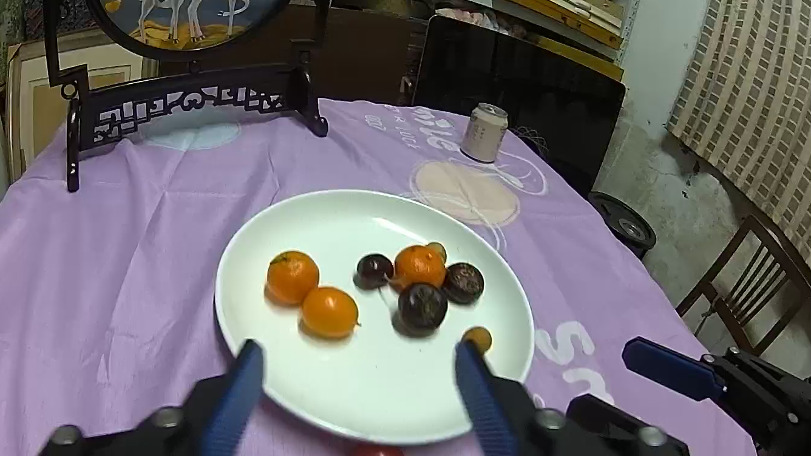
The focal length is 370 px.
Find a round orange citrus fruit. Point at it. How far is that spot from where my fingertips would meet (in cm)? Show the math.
Where the fingertips would meet: at (356, 346), depth ≈ 13.1 cm
Round orange citrus fruit: at (291, 272), depth ≈ 27.2 cm
Ahead = object depth − fingertip depth = 27.2 − 13.1 = 14.1 cm
Right of the fingertips ≈ -4.8 cm
Down from the fingertips ≈ -1.7 cm
Straight-line distance = √(ahead² + right² + down²) = √(14.1² + (-4.8)² + (-1.7)²) = 15.0 cm
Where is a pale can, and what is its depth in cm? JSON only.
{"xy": [487, 125], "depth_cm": 55.6}
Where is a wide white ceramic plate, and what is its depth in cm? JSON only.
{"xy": [379, 385], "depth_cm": 25.0}
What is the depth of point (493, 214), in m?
0.462
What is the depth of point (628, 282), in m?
0.401
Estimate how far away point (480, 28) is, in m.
1.041
